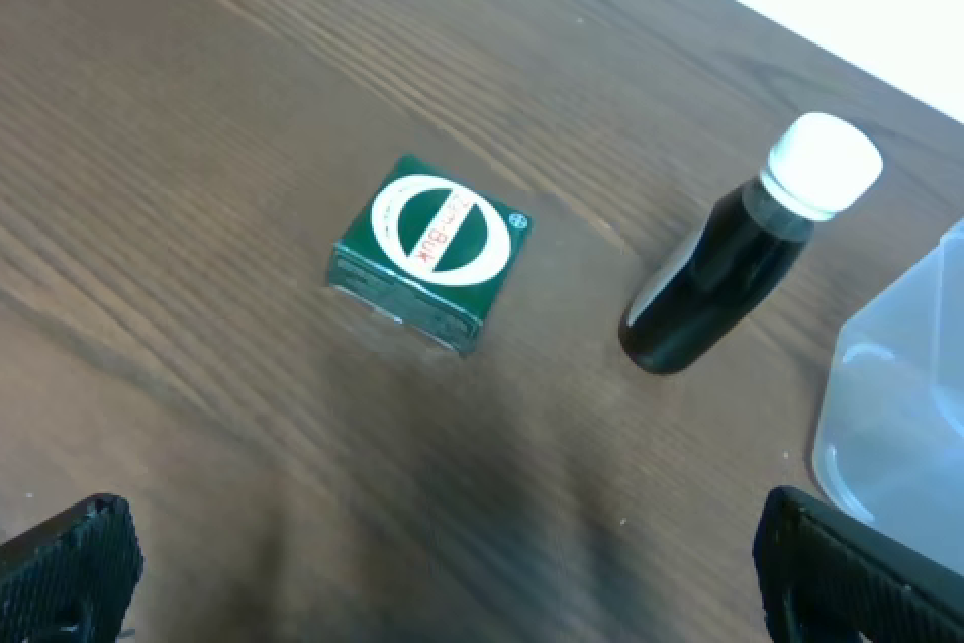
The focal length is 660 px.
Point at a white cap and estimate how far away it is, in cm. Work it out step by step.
Location: (823, 160)
Opposite edges: (788, 207), (854, 128)
Size in the image = sqrt((854 - 788)^2 + (207 - 128)^2) = 103 px
Real size ≈ 3.4 cm
Distance from the camera = focal length * real size / size in the image = 660 * 3.4 / 103 = 21.8 cm
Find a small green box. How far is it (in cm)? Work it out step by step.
Location: (429, 245)
Opposite edges: (360, 215), (500, 288)
Size in the image = sqrt((500 - 360)^2 + (288 - 215)^2) = 158 px
Real size ≈ 6.0 cm
Distance from the camera = focal length * real size / size in the image = 660 * 6.0 / 158 = 25.1 cm
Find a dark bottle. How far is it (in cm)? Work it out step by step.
Location: (730, 263)
Opposite edges: (636, 362), (853, 130)
Size in the image = sqrt((853 - 636)^2 + (362 - 130)^2) = 318 px
Real size ≈ 11.5 cm
Distance from the camera = focal length * real size / size in the image = 660 * 11.5 / 318 = 23.9 cm
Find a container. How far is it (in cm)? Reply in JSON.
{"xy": [944, 427], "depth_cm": 21.9}
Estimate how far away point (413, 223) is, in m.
0.255
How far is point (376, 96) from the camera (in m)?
0.338
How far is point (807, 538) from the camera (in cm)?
8.2
